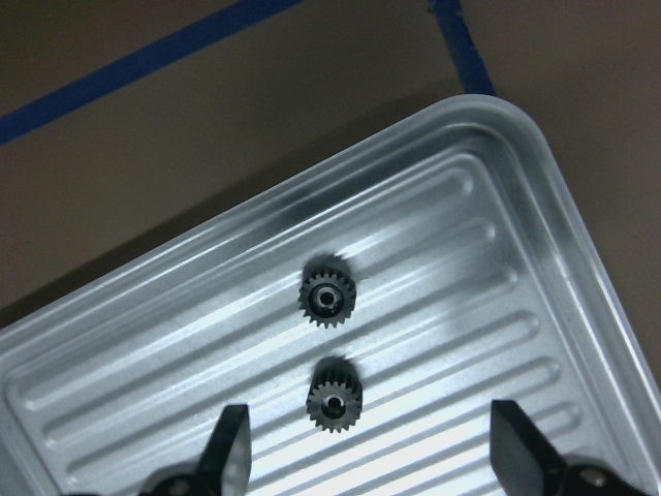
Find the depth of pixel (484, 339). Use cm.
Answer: 18.7 cm.
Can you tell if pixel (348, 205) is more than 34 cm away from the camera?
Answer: No.
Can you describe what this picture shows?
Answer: Two small dark gears sit in a silvery metal tray on a brown surface with strips of blue tape, with dark gripper fingers at the bottom edge.
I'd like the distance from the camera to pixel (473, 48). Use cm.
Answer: 17.6 cm.
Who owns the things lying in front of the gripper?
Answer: The photo can't tell that.
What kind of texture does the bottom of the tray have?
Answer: It has long parallel raised ridges with rounded ends.
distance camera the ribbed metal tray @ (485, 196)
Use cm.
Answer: 18.0 cm.
